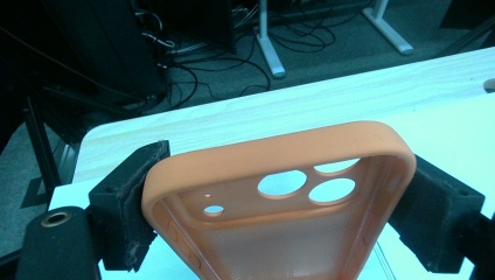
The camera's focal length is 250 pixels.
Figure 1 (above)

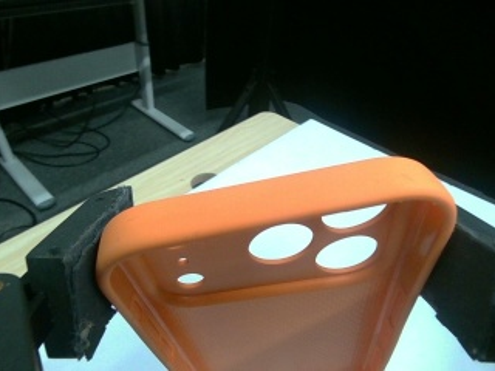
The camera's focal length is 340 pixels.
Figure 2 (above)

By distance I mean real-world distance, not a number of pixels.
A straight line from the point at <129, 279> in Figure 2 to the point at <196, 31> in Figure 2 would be 2.52 m long.
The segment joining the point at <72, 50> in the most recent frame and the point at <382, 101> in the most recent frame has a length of 1.38 m.
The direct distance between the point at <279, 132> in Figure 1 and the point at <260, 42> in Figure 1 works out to 1.32 m.
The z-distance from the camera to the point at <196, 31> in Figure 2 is 2.33 m.
